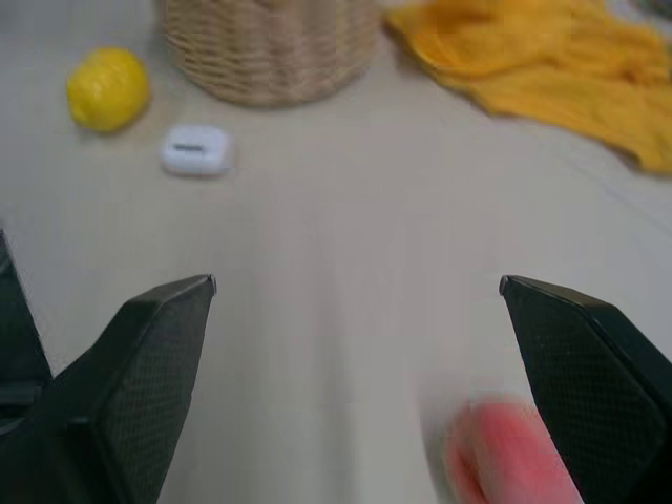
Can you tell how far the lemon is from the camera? ~29.6 cm
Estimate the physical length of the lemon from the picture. ~6.8 cm
